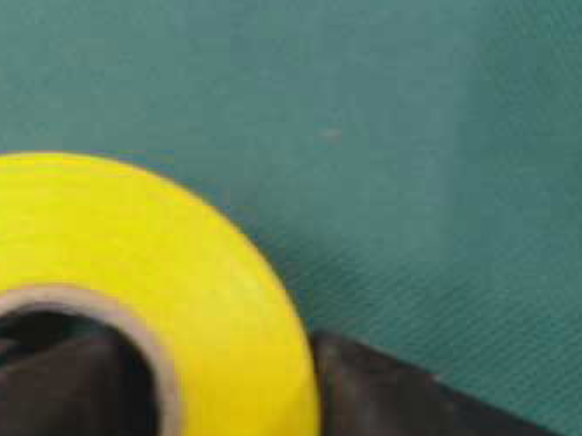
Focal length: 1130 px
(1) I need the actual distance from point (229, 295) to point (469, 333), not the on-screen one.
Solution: Approximately 3.8 centimetres.
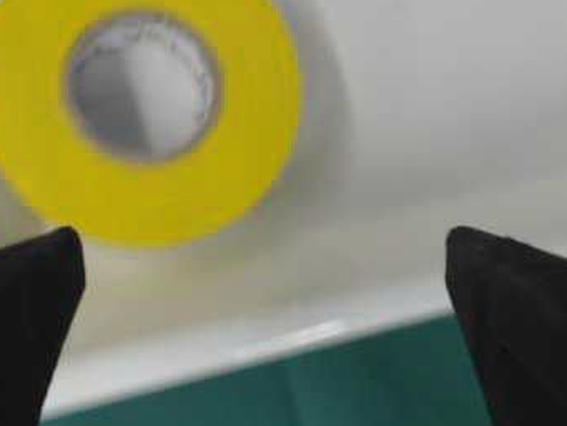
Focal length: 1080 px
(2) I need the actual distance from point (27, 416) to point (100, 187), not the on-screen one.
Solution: Approximately 10.6 centimetres.
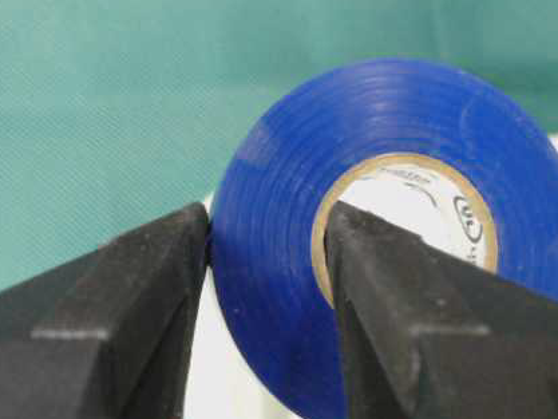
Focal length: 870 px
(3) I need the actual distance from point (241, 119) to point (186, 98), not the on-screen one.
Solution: Approximately 1.8 centimetres.
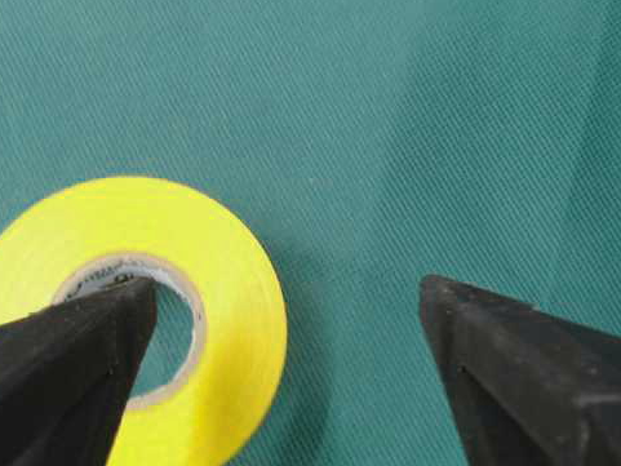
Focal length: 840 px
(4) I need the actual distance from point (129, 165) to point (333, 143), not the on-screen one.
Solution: Approximately 5.2 centimetres.
